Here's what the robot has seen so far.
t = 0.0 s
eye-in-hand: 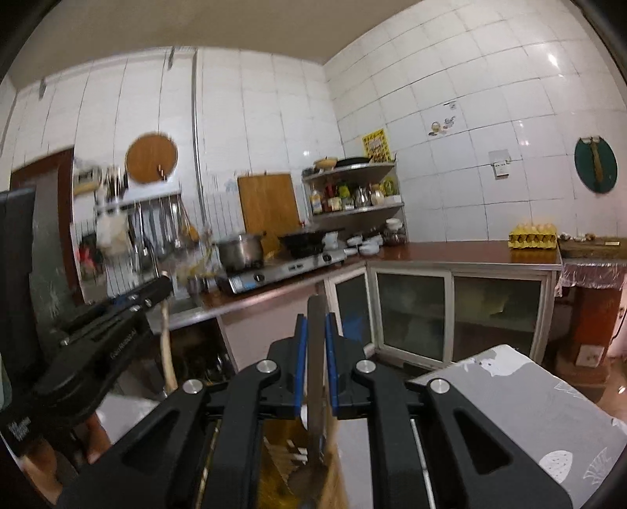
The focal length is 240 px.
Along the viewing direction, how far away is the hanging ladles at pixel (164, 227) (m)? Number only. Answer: 1.26
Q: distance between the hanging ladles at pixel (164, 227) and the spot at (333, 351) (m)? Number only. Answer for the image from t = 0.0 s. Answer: 1.50
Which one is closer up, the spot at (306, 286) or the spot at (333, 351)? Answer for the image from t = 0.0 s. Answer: spot at (333, 351)
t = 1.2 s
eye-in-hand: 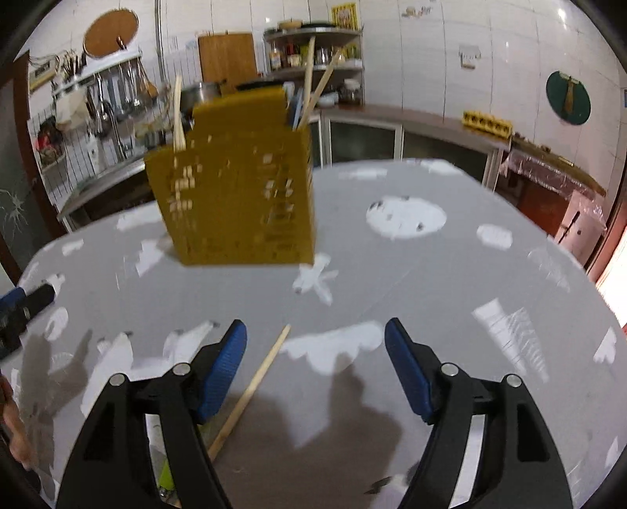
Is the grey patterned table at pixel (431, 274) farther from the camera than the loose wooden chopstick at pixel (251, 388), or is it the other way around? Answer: grey patterned table
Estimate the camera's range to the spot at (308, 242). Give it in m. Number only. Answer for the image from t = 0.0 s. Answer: 1.43
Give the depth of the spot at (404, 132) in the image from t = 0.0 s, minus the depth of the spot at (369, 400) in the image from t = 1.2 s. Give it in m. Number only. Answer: 1.45
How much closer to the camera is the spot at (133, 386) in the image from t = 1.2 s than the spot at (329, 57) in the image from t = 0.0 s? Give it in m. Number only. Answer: 1.80
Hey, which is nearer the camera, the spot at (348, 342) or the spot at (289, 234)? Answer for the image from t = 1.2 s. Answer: spot at (348, 342)
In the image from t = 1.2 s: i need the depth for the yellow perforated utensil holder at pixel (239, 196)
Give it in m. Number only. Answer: 0.20
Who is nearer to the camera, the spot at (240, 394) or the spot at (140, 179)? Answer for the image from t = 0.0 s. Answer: spot at (240, 394)
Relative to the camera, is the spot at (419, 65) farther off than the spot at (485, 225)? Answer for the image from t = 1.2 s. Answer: yes
